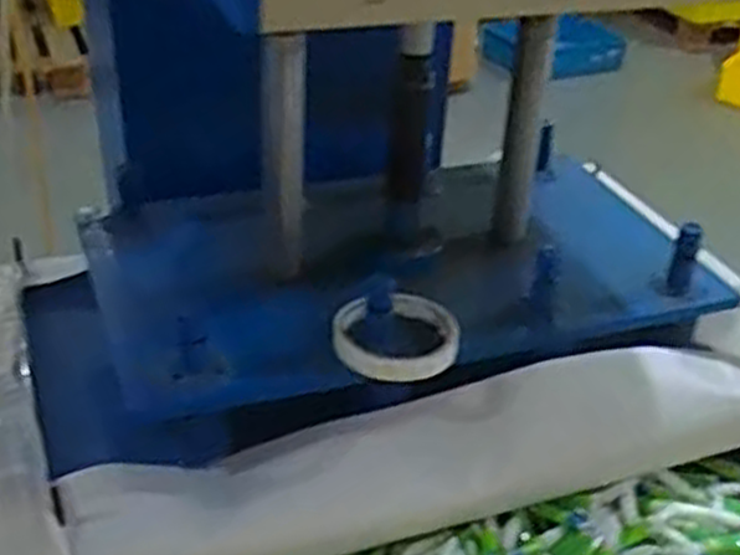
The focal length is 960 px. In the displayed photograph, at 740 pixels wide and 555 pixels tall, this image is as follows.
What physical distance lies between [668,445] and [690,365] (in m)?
0.07

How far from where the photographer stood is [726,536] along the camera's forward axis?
0.72 meters

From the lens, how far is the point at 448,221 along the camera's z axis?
2.766ft

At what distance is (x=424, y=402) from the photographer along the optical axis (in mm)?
707

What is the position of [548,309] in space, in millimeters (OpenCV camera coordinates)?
(135, 25, 726)

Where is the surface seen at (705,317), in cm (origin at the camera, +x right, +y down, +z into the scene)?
(27.6, 3.3, 78.2)

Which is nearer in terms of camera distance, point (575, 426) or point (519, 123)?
point (575, 426)

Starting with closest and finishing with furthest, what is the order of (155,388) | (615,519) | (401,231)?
1. (155,388)
2. (615,519)
3. (401,231)

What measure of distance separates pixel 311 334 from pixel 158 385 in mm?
119

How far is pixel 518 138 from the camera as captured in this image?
31.18 inches

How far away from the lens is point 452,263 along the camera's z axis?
2.611 feet

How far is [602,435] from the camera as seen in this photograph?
70.1 centimetres

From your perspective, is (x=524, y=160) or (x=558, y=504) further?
(x=524, y=160)

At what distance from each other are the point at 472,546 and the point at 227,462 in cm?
18.3

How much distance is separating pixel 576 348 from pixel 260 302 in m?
0.25

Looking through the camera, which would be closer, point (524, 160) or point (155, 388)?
point (155, 388)

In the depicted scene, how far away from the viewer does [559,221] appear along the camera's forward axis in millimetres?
912

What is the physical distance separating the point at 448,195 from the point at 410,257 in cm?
12.4

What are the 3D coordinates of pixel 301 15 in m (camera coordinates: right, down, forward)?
(-0.033, -0.125, 0.472)

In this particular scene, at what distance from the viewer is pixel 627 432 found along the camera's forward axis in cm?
70.5

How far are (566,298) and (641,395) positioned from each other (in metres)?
0.09

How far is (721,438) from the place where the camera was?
754 mm

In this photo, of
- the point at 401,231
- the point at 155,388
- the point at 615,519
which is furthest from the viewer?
the point at 401,231
